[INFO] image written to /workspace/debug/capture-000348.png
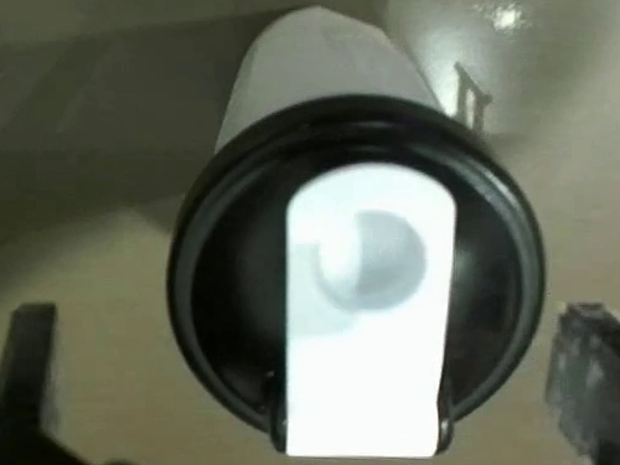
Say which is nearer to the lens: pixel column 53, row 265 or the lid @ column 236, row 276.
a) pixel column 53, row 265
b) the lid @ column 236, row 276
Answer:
b) the lid @ column 236, row 276
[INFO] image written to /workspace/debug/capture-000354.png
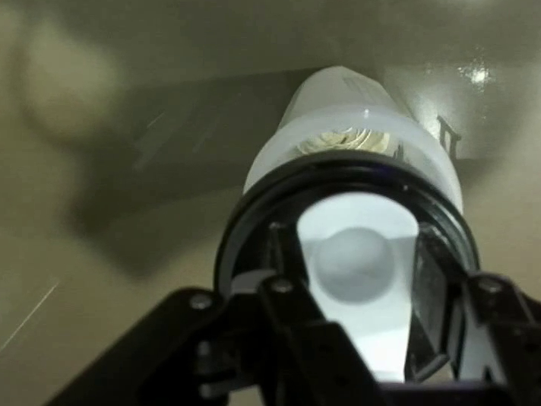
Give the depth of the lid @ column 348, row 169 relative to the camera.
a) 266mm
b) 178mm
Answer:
b) 178mm
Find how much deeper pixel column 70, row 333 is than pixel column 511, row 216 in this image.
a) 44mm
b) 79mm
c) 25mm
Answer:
b) 79mm
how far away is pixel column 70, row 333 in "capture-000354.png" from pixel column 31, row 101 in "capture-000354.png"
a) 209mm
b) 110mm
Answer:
a) 209mm
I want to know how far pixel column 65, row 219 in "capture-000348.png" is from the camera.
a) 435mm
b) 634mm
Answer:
a) 435mm
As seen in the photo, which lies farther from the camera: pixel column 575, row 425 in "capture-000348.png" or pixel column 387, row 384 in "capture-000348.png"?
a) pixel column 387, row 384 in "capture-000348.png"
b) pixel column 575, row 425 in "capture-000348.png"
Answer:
a) pixel column 387, row 384 in "capture-000348.png"
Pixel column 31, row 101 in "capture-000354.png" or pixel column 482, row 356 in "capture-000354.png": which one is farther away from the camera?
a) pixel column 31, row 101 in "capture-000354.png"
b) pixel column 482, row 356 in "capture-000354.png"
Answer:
a) pixel column 31, row 101 in "capture-000354.png"
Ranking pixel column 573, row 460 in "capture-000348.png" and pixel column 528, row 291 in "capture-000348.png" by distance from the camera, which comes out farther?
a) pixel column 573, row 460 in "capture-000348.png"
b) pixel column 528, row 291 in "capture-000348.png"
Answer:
a) pixel column 573, row 460 in "capture-000348.png"
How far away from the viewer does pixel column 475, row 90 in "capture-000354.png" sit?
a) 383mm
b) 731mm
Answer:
a) 383mm
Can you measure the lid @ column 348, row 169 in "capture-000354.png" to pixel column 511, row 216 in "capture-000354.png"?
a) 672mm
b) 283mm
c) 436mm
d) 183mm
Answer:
b) 283mm
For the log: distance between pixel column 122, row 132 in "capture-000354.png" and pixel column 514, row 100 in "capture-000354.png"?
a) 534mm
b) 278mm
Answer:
b) 278mm
